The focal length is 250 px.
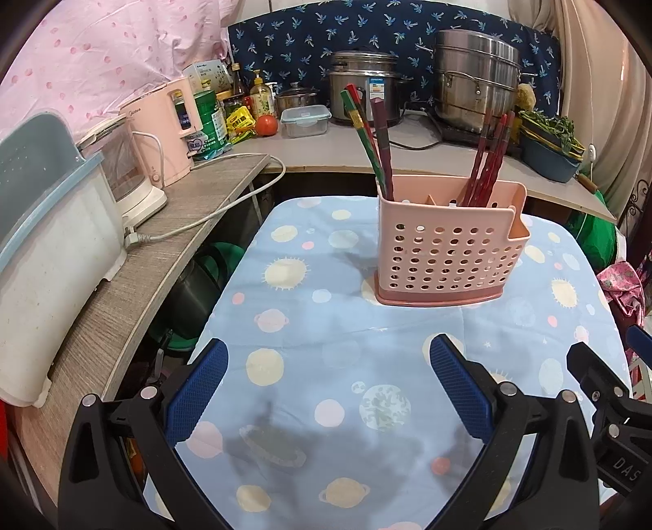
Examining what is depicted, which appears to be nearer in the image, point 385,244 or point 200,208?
point 385,244

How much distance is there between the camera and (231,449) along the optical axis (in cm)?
19.4

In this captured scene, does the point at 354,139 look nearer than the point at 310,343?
No

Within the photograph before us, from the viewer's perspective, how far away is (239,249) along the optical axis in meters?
0.66

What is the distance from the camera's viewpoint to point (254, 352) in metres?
0.28

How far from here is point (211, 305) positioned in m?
0.55

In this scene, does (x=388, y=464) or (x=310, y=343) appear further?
(x=310, y=343)

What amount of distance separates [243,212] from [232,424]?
522 millimetres

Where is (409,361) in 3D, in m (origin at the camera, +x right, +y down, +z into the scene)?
(0.090, 0.106, 0.250)

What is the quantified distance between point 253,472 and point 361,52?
37.32 inches

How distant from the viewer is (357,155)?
551mm

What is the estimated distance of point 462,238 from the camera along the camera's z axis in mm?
220

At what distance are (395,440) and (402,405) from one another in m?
0.04

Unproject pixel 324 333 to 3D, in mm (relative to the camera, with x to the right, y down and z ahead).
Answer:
(-3, 81, 287)

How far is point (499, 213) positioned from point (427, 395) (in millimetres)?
195

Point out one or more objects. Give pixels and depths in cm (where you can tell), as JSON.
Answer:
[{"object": "wooden counter", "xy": [135, 277], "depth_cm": 28.7}, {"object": "blue planet-print tablecloth", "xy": [346, 359], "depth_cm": 26.2}, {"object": "pink perforated utensil holder", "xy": [446, 253], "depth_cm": 23.7}, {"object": "pink kettle", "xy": [163, 131], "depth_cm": 42.2}, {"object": "white appliance", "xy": [45, 253]}]

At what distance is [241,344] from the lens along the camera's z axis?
0.933ft

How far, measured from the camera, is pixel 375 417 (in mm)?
213
